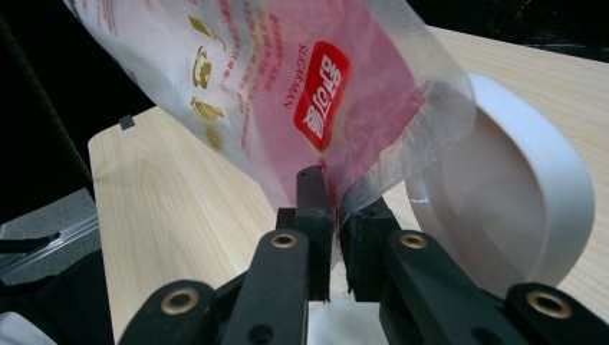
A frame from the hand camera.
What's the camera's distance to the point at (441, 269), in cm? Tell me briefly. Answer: The camera sees the point at (441, 269) at a depth of 6.4cm.
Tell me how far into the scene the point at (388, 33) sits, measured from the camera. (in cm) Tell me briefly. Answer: The point at (388, 33) lies at roughly 7.1cm from the camera.
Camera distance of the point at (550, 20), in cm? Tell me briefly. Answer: Measured from the camera, the point at (550, 20) is 156.9cm away.
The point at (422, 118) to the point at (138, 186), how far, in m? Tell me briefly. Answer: Between the point at (422, 118) and the point at (138, 186), the distance is 0.398m.
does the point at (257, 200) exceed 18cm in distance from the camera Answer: yes
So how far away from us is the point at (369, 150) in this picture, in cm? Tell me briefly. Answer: From the lens, the point at (369, 150) is about 8.3cm away.
